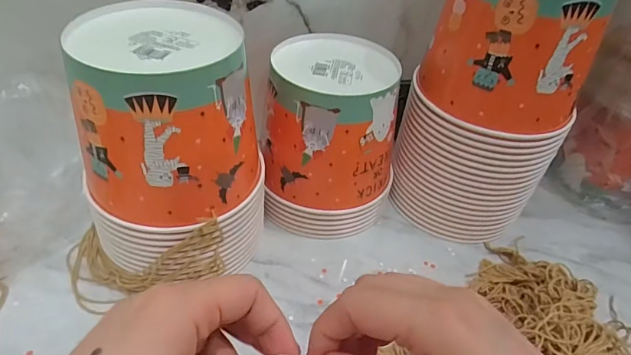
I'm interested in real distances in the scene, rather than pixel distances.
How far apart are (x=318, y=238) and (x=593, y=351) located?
0.270 m

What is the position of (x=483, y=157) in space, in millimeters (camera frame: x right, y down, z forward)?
(166, -20, 423)

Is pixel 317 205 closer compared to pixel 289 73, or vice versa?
pixel 289 73

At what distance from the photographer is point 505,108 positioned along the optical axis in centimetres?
38.7

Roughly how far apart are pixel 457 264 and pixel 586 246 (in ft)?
0.541

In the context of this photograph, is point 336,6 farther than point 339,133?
Yes

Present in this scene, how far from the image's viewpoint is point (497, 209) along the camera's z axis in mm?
456

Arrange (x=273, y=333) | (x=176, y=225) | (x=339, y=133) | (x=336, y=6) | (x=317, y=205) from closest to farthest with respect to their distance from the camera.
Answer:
(x=273, y=333) < (x=176, y=225) < (x=339, y=133) < (x=317, y=205) < (x=336, y=6)

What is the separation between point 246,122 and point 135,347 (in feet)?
0.768

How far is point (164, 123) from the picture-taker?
0.982 ft

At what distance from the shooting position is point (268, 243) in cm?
46.8

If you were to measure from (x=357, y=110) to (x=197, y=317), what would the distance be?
263mm

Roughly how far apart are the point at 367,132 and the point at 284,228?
5.97 inches

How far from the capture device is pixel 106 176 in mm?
334

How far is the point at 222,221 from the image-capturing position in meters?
0.369

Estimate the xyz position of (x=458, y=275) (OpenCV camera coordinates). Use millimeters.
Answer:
(154, 106, 460)

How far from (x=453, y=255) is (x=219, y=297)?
1.171 feet

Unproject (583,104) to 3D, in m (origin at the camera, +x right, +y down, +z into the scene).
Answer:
(0.319, -0.087, 0.509)

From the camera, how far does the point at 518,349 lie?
0.189 metres

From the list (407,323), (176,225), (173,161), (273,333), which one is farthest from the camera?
(176,225)

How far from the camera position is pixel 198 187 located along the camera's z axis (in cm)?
33.9

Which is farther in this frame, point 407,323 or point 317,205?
point 317,205

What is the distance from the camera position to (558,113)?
397 mm
